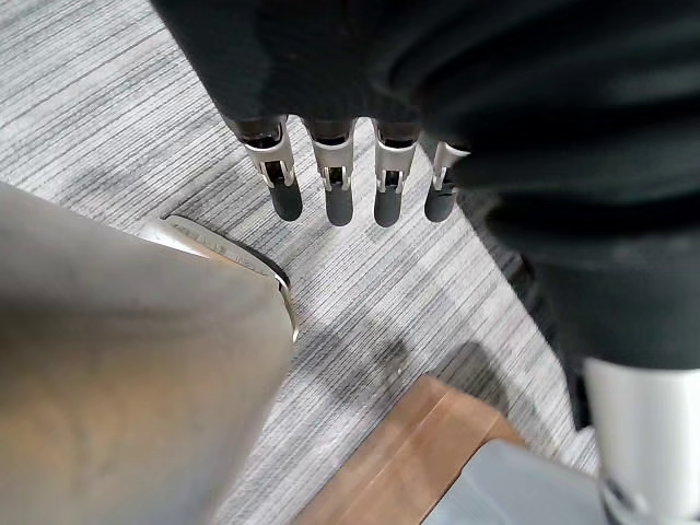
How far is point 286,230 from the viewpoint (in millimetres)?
469

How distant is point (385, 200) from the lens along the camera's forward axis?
16.8 centimetres

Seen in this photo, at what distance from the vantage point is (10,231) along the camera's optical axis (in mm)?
95

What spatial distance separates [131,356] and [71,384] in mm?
19

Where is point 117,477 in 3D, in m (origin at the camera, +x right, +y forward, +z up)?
(-0.069, 0.094, -0.059)

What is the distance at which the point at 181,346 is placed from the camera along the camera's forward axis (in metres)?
0.130

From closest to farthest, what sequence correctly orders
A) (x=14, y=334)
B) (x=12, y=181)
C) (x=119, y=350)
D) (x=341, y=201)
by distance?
1. (x=14, y=334)
2. (x=119, y=350)
3. (x=341, y=201)
4. (x=12, y=181)

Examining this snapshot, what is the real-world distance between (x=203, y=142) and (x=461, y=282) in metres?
0.450

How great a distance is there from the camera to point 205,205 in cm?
43.4

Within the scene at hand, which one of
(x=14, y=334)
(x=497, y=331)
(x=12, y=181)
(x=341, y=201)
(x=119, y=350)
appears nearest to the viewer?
(x=14, y=334)

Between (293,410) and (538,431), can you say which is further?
(538,431)

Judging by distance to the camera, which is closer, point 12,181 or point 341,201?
point 341,201

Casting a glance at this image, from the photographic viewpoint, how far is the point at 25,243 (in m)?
0.098

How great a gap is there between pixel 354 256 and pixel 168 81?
33.2 cm

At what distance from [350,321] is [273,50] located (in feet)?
1.504

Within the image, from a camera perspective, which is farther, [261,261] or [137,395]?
[261,261]

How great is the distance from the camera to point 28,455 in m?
0.078

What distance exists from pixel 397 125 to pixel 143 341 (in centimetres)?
11.5

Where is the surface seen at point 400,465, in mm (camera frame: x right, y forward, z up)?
(57, 460, -268)

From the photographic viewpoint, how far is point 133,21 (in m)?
0.405

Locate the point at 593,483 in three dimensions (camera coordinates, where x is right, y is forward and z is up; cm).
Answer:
(23.4, 33.0, -21.2)

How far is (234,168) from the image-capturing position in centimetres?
44.6

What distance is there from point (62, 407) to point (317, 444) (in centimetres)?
46.1
